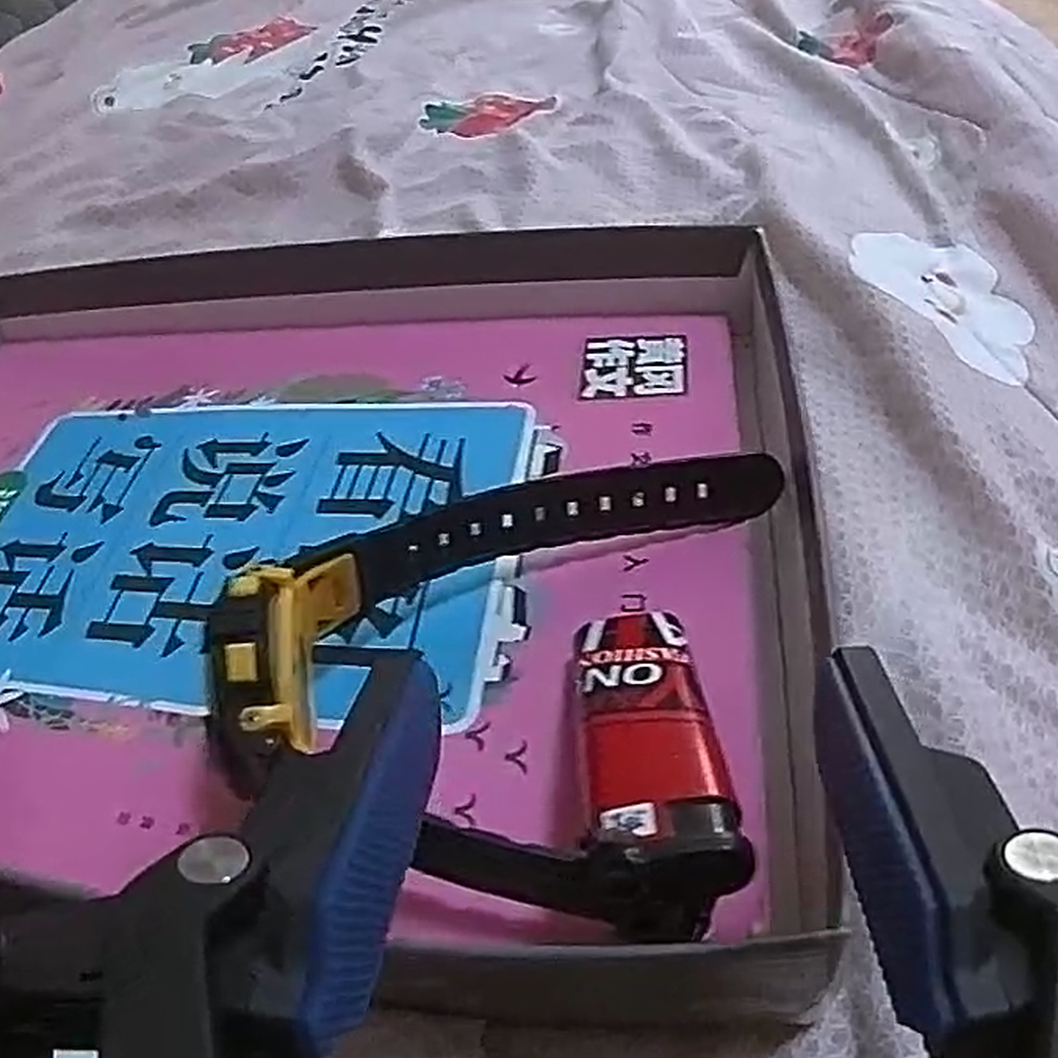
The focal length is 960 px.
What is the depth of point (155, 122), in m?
0.523
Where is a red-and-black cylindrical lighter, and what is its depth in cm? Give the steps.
Location: (656, 775)
Opposite edges: (586, 788), (721, 746)
Apparent size = √((721 − 586)² + (788 − 746)²) = 141 px
True size ≈ 2.3 cm
Depth = focal length × true size / apparent size = 960 × 2.3 / 141 = 15.7 cm
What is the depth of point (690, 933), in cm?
13.7
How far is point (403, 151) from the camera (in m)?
0.451
